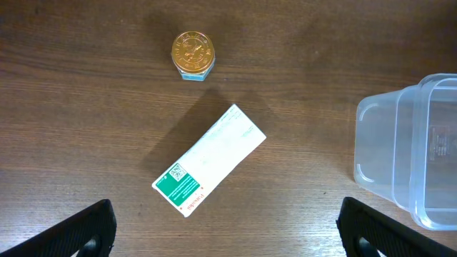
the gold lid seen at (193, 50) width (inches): 1.5
